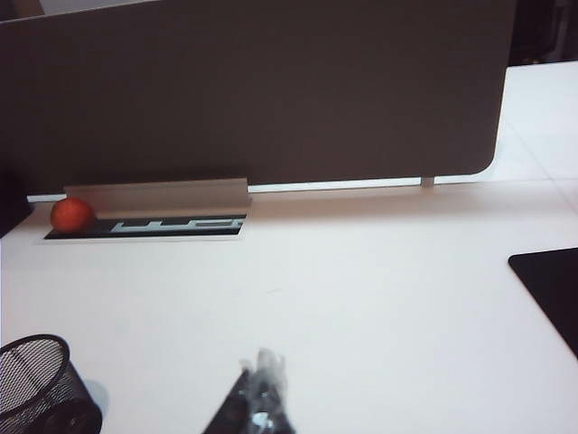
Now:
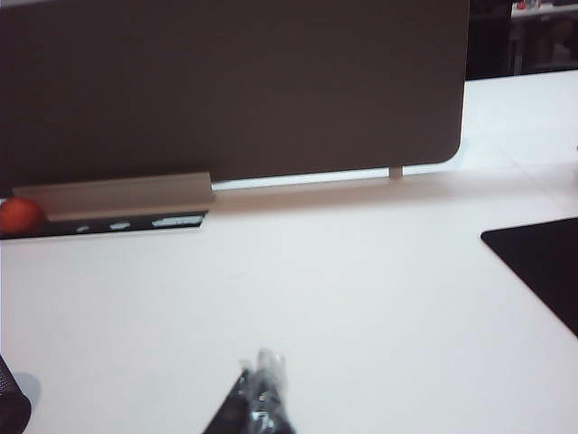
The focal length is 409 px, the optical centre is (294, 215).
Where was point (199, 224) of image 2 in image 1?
[237, 231]
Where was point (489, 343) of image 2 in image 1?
[508, 377]
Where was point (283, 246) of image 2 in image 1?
[316, 260]
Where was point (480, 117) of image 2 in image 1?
[516, 115]
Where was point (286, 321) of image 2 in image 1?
[320, 342]
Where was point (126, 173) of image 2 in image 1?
[168, 175]
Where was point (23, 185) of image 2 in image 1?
[73, 183]
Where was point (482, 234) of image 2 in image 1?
[510, 259]
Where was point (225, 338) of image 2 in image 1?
[265, 356]
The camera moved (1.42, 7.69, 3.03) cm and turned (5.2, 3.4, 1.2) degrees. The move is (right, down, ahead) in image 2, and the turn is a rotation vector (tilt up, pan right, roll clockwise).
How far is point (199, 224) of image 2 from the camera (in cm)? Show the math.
In image 1: (237, 231)
Lens distortion: small
Corrected for the turn = (237, 231) rotated by (-5.2, -3.4, -1.2) degrees = (212, 270)
Disparity in y = 270 − 224 = 46 px
Pixels from centre = 270 − 215 = 55 px
Depth = (focal length × move down − pixels from centre × move ahead) / disparity = (409 × 7.69 − 55 × 3.03) / 46 = (3145.21 − 166.65) / 46 = 2978.56 / 46 = 64.8 cm
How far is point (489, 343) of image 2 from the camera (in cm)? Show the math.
In image 1: (508, 377)
Lens distortion: small
Corrected for the turn = (508, 377) rotated by (-5.2, -3.4, -1.2) degrees = (490, 412)
Disparity in y = 412 − 343 = 69 px
Pixels from centre = 412 − 215 = 197 px
Depth = (focal length × move down − pixels from centre × move ahead) / disparity = (409 × 7.69 − 197 × 3.03) / 69 = (3145.21 − 596.91) / 69 = 2548.3 / 69 = 36.9 cm
